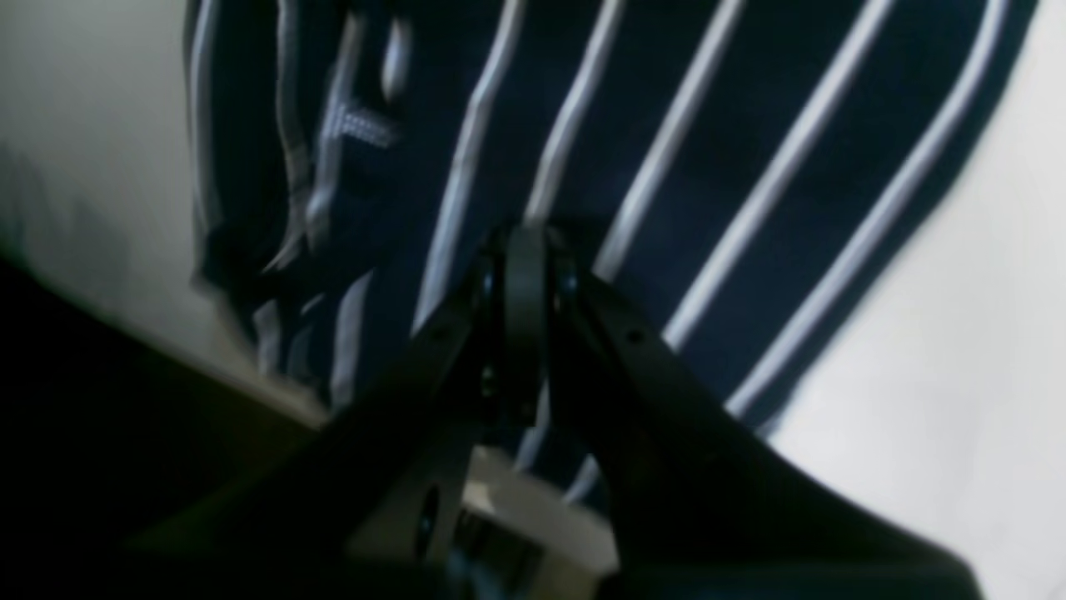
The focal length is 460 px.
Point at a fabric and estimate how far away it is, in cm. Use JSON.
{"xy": [734, 136], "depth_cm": 15.0}
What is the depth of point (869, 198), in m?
0.15
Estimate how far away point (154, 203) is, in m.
0.23
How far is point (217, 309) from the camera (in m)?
0.24
